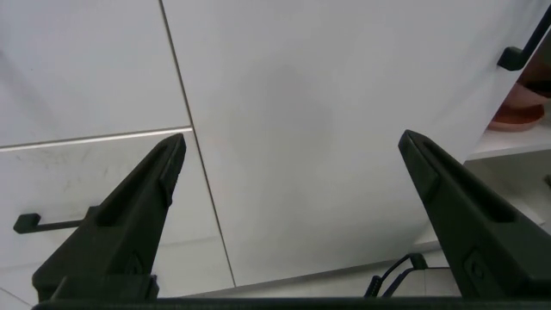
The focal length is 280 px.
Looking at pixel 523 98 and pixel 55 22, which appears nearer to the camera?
pixel 55 22

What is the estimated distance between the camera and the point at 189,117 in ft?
0.944

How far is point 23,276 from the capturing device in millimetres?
451

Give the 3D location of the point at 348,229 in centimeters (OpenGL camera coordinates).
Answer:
(13.5, -12.6, -49.8)

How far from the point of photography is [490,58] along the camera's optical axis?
30.1 centimetres

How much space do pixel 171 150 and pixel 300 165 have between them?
26.3 centimetres

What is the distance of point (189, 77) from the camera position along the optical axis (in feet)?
0.846

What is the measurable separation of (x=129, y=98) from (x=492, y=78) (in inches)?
15.62

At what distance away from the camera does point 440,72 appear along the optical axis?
30.3 centimetres

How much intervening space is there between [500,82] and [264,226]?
1.192ft

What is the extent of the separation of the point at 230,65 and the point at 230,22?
38 millimetres

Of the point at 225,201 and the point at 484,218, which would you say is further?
the point at 225,201

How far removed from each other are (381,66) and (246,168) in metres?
0.189

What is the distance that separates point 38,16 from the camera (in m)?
0.210

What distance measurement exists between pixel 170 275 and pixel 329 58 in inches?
17.95

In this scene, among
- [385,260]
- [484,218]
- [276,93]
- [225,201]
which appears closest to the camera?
[484,218]

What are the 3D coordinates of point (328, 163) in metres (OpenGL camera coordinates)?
(0.074, -0.006, -0.368)

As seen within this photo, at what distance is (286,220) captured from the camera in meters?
0.443

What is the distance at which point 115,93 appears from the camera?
259 mm

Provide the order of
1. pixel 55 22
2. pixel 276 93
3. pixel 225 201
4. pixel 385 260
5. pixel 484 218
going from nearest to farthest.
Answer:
pixel 484 218 → pixel 55 22 → pixel 276 93 → pixel 225 201 → pixel 385 260

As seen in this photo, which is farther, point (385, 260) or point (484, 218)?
point (385, 260)

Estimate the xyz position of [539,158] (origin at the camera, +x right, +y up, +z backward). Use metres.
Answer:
(0.620, 0.000, -0.638)

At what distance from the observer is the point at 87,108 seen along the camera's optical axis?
26.6 cm
